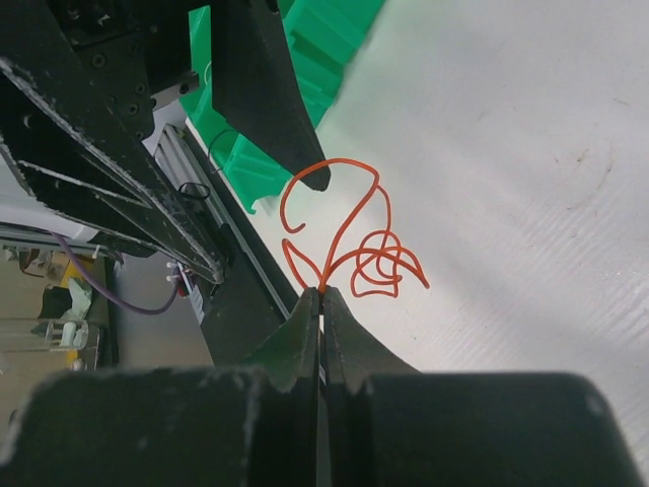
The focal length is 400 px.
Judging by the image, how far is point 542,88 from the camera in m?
0.26

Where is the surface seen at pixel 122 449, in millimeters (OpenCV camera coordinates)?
(-16, 15, 30)

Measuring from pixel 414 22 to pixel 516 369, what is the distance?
0.961ft

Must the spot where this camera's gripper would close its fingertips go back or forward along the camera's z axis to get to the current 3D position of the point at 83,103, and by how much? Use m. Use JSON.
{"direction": "back", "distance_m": 0.036}

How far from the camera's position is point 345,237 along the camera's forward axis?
36.6 centimetres

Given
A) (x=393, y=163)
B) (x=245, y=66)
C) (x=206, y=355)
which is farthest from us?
(x=206, y=355)

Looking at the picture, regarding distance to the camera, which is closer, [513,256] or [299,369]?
[299,369]

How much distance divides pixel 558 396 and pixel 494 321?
244 millimetres

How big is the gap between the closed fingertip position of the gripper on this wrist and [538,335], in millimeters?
158

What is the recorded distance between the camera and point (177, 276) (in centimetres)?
61.2

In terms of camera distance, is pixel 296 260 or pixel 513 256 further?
pixel 296 260

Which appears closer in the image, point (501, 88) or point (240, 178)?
point (501, 88)

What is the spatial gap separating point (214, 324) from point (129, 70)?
0.40 m

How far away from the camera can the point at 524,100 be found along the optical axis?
262 millimetres

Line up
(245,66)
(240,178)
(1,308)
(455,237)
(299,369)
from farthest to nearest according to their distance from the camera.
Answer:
(1,308) > (240,178) > (455,237) > (245,66) > (299,369)

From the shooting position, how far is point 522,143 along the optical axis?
259mm

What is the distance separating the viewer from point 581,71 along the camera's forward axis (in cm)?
23.9

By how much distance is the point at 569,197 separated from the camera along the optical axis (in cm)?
23.4

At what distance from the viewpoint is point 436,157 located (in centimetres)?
30.7

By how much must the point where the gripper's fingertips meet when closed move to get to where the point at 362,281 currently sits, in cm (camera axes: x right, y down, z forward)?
(3.3, 1.1, 19.3)

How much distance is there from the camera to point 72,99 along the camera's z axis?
111 mm

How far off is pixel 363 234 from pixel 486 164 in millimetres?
118

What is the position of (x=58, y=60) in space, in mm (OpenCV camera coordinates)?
(-73, -52, 107)

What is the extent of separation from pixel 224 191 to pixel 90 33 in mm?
428

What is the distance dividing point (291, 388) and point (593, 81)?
0.910 ft

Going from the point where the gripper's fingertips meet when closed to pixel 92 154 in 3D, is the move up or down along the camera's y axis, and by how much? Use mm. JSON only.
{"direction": "up", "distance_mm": 50}

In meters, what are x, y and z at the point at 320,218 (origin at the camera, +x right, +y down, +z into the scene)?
(-0.005, -0.030, 0.396)
